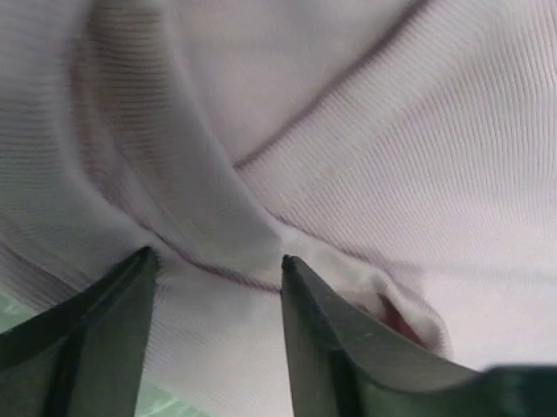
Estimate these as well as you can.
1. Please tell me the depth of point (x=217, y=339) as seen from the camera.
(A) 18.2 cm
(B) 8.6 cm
A
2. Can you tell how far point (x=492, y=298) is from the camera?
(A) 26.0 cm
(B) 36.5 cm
A
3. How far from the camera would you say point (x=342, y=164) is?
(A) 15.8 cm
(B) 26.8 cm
A
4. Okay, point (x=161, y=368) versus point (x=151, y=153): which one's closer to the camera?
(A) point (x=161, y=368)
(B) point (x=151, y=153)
B
